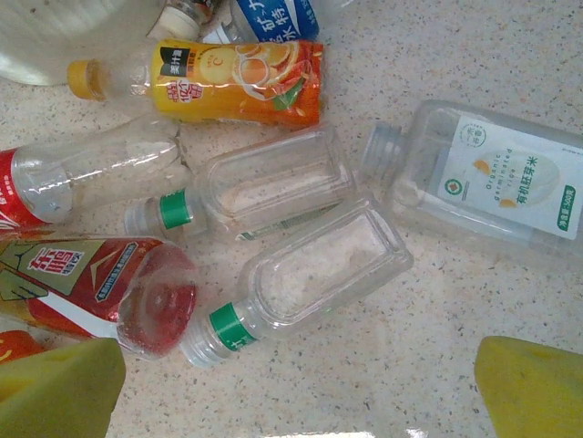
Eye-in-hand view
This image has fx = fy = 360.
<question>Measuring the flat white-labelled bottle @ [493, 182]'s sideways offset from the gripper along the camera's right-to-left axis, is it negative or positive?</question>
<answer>negative</answer>
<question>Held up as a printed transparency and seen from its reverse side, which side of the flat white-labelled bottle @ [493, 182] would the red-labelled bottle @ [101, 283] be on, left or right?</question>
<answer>right</answer>
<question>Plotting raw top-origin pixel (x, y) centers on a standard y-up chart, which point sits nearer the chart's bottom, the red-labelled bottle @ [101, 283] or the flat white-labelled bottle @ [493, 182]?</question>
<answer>the flat white-labelled bottle</answer>
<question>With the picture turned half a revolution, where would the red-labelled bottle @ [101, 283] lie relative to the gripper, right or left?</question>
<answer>right</answer>
